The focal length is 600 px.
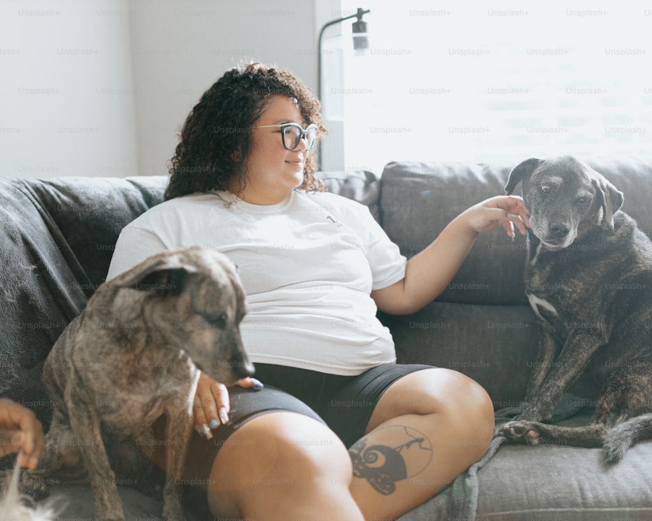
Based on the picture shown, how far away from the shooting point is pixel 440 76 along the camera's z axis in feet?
8.92

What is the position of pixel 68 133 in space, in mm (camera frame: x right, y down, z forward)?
(-1020, -502, 2387)

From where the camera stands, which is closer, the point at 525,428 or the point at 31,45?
the point at 525,428

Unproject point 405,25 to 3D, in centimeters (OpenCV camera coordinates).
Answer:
(35, -105, 269)

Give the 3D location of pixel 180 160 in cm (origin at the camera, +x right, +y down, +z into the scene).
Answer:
(-40, -27, 165)

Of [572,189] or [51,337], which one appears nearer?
[51,337]

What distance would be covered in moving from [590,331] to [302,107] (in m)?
0.97

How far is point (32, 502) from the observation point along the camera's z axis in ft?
3.51

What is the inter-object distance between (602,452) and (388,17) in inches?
79.9

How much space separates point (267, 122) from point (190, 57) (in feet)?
4.78

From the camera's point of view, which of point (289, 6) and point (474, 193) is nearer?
point (474, 193)

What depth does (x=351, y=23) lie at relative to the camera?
261cm

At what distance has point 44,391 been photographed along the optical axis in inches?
46.6

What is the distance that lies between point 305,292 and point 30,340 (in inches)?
23.9

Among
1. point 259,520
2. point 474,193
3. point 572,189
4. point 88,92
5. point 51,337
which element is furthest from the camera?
point 88,92

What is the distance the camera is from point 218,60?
9.12 ft

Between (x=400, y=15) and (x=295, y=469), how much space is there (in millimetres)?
2218

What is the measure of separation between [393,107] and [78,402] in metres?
2.08

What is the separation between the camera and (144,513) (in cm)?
104

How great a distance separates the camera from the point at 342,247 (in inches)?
62.3

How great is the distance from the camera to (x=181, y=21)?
2756 mm

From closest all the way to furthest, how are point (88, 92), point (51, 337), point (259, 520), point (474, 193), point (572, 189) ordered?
point (259, 520) < point (51, 337) < point (572, 189) < point (474, 193) < point (88, 92)

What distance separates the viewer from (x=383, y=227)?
198cm
